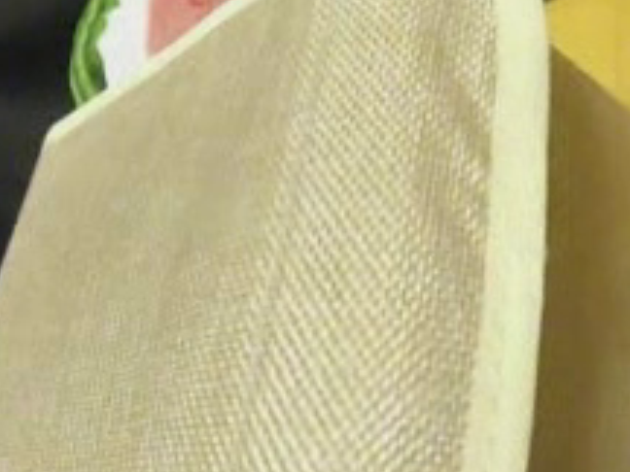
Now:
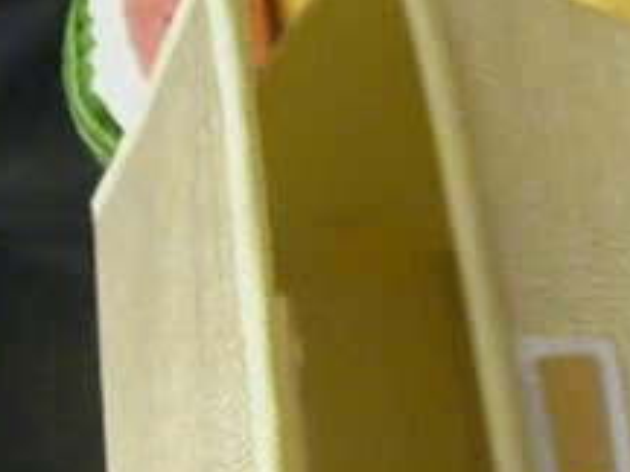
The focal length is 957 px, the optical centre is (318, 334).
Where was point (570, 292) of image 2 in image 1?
moved
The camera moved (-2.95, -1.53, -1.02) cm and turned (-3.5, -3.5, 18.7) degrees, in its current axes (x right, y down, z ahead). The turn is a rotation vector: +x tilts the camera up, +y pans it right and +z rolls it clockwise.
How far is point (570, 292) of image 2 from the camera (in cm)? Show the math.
In image 1: it moved, so can't triangulate
Depth by eye: about 19.7 cm
